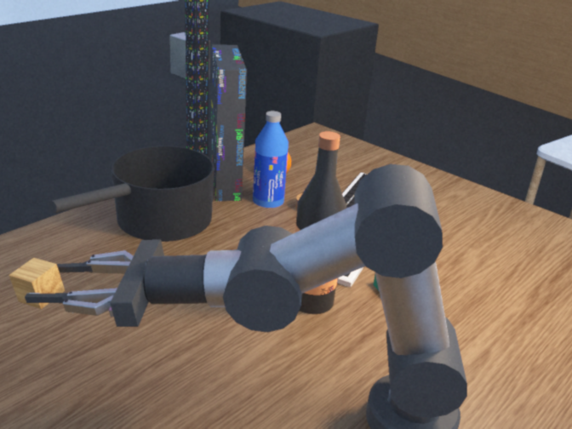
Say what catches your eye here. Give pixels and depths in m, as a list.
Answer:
- bottle (270,163): 1.286 m
- box (227,121): 1.258 m
- pot (156,205): 1.149 m
- cube (36,280): 0.765 m

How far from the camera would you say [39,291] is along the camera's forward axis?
2.534 feet

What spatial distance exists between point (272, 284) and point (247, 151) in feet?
3.011

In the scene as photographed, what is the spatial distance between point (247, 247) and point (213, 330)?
0.908 feet

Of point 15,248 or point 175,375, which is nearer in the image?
point 175,375

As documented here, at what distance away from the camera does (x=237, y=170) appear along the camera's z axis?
1.317 meters

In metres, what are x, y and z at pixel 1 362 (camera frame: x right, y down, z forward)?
(-0.413, 0.214, 0.882)

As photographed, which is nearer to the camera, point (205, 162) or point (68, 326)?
point (68, 326)

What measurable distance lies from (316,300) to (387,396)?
0.224m

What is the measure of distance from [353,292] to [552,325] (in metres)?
0.327

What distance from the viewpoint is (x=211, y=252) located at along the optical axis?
2.493 ft

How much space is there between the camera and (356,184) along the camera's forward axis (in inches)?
56.09

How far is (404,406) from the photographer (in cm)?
77.0

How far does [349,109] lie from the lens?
7.928ft

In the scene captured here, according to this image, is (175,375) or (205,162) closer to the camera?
(175,375)

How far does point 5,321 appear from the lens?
95.9 centimetres

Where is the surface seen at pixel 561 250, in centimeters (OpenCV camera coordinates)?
(54.2, 7.1, 126.5)

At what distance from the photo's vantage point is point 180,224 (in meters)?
1.182
